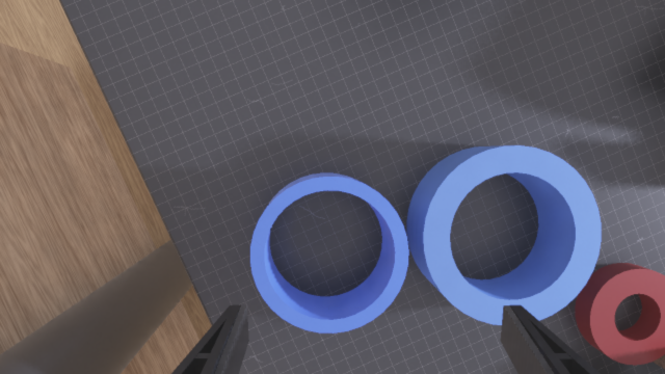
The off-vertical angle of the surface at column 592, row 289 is 1°.
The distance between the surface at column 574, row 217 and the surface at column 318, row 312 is 163 millimetres.
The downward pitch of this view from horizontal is 85°.
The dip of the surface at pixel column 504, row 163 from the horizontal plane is 0°.
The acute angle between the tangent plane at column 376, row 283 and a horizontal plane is 90°.
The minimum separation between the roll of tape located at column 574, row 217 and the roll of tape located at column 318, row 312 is 9 millimetres.
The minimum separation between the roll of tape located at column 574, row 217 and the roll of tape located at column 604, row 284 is 29 millimetres.
